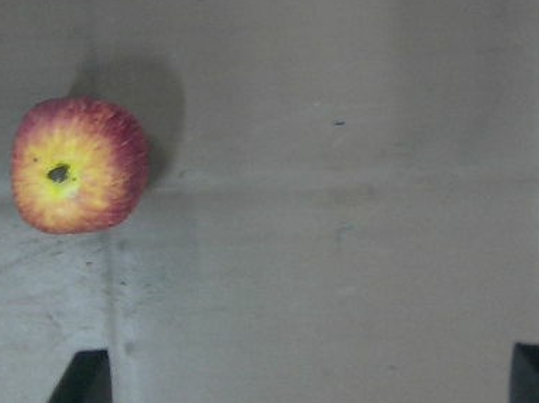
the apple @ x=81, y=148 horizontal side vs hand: left
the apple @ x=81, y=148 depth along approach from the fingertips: 150 mm
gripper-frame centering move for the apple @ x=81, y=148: left by 96 mm, then up by 34 mm
